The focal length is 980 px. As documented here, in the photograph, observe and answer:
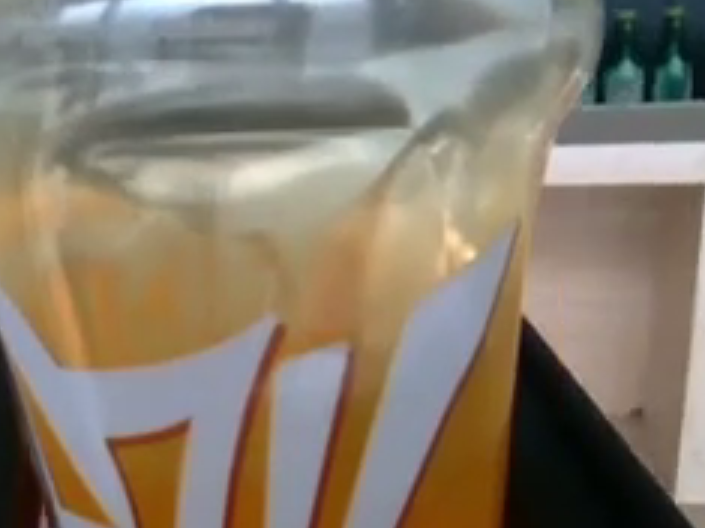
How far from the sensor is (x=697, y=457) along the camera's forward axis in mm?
500

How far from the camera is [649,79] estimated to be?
2007mm

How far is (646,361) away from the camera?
565 mm

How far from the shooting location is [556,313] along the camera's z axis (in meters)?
0.594
